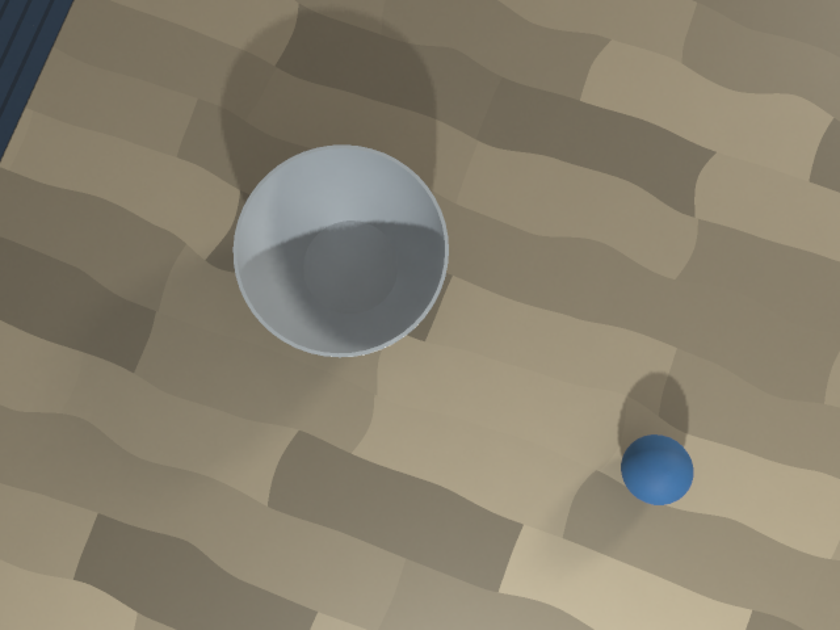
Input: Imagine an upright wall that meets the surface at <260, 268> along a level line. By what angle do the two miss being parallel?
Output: approximately 26 deg
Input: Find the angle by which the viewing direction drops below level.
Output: approximately 84 deg
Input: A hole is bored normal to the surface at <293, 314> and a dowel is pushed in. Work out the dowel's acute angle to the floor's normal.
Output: approximately 54 deg
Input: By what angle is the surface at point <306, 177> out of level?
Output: approximately 70 deg
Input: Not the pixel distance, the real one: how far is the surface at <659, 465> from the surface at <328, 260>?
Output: approximately 0.237 metres
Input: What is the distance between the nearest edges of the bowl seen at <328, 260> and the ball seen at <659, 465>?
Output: approximately 0.148 metres
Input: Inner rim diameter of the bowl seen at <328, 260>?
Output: approximately 0.118 metres
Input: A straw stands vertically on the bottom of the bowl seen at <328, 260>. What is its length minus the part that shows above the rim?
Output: approximately 0.057 metres
